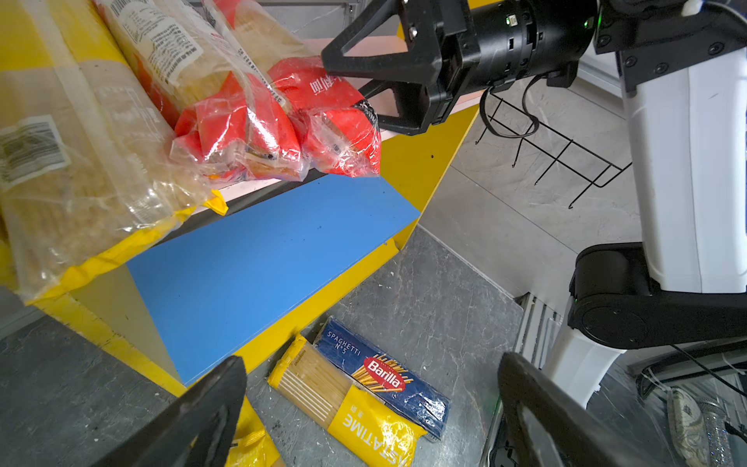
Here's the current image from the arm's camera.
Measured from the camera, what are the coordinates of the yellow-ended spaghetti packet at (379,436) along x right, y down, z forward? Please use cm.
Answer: (1.1, 32.6, 42.2)
